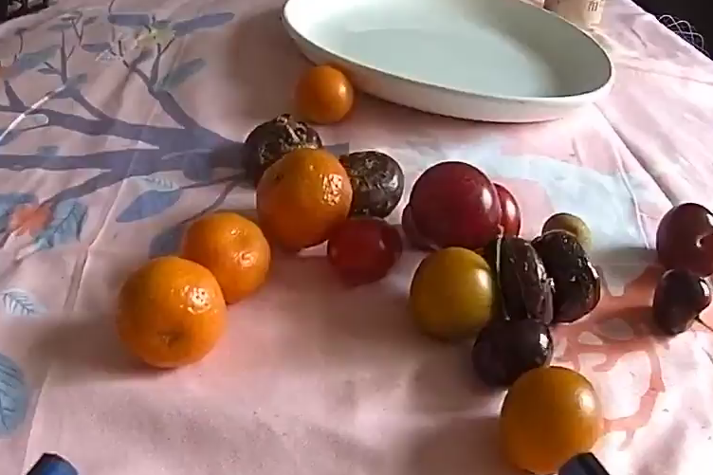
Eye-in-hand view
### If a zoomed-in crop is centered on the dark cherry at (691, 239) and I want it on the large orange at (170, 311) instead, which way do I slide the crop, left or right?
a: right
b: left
b

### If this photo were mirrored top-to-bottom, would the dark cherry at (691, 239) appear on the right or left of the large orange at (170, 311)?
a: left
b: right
b

